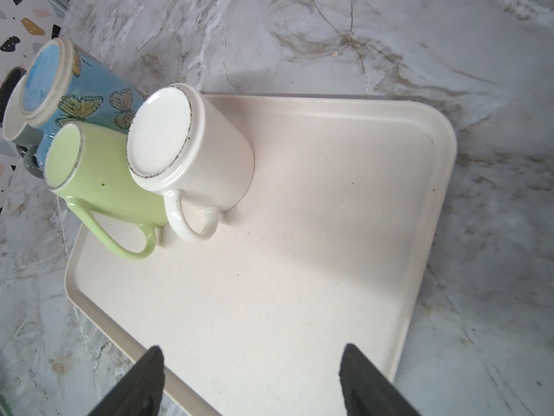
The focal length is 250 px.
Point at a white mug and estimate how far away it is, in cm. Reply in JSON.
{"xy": [190, 157], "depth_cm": 17.0}
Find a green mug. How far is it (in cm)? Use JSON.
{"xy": [85, 171], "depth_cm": 19.4}
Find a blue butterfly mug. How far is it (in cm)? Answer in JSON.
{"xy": [71, 90], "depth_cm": 21.5}
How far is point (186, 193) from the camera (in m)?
0.192
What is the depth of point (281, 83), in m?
0.242
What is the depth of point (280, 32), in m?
0.255
